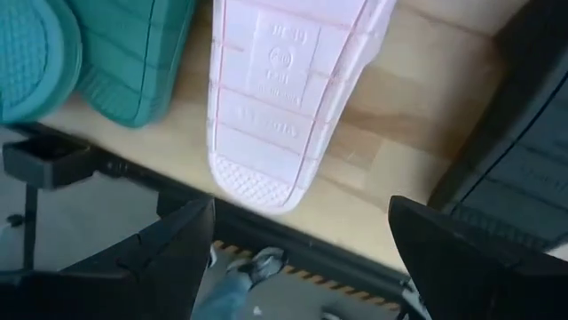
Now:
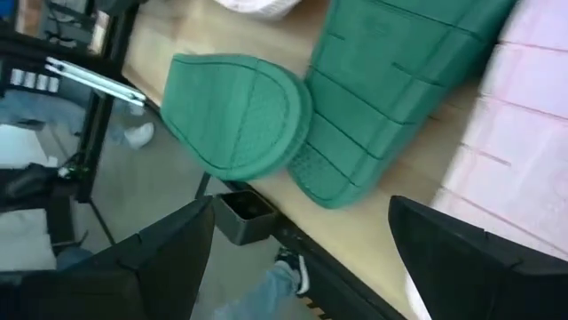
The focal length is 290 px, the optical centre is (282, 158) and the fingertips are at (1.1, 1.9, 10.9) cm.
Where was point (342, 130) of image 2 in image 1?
[116, 44]
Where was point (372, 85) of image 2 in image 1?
out of view
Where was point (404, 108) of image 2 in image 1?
[160, 10]
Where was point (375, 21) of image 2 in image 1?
out of view
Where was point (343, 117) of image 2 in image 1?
[112, 29]
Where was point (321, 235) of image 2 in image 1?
[143, 156]
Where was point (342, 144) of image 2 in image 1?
[121, 60]
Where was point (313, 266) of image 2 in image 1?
[147, 187]
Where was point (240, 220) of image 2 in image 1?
[45, 162]
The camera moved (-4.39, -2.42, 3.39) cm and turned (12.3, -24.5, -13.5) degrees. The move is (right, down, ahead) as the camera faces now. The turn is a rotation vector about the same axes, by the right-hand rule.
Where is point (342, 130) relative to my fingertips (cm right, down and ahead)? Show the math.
In image 1: (116, 44)
Lens distortion: small
Corrected for the turn = (116, 44) rotated by (-12.3, 24.5, 13.5) degrees = (278, 104)
Parallax in x = 278 − 342 = -64 px
Pixels from centre = 278 − 282 = -4 px
Depth = (focal length × move right − pixels from centre × move ahead) ÷ parallax = (290 × (-4.39) − (-4) × 3.39) ÷ (-64) = (-1273.1 − (-13.56)) ÷ (-64) = -1259.54 ÷ (-64) = 19.7 cm
Right of the camera = (x − centre x) × depth ÷ focal length = (342 − 282) × 19.7 ÷ 290 = 4.1 cm
Down from the camera = (y − centre y) × depth ÷ focal length = (130 − 158) × 19.7 ÷ 290 = -1.9 cm
From the fingertips = (right, down, depth) − fingertips = (4.1, -1.9, 19.7) − (1.1, 1.9, 10.9) = (3.0, -3.8, 8.8) cm
Between the fingers? no
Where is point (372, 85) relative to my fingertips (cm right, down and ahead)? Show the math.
In image 1: out of view, so can't triangulate
Estimated depth ≈ 17.3 cm
Right of the camera = (x − centre x) × depth ÷ focal length = (372 − 282) × 17.3 ÷ 290 = 5.4 cm
Down from the camera = (y − centre y) × depth ÷ focal length = (85 − 158) × 17.3 ÷ 290 = -4.4 cm
From the fingertips = (right, down, depth) − fingertips = (5.4, -4.4, 17.3) − (1.1, 1.9, 10.9) = (4.3, -6.3, 6.4) cm
Between the fingers? no
